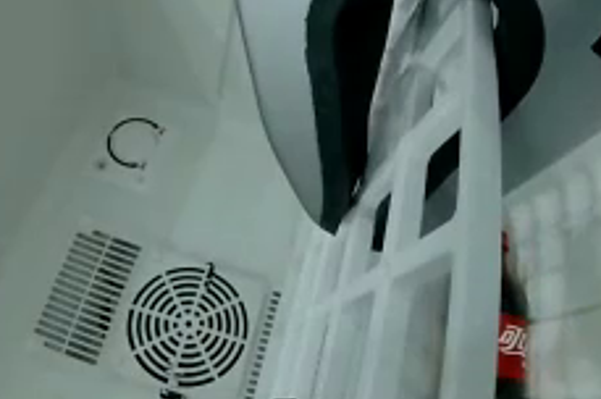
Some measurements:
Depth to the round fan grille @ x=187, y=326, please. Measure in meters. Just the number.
0.249
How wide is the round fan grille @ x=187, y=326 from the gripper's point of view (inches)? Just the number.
3.2
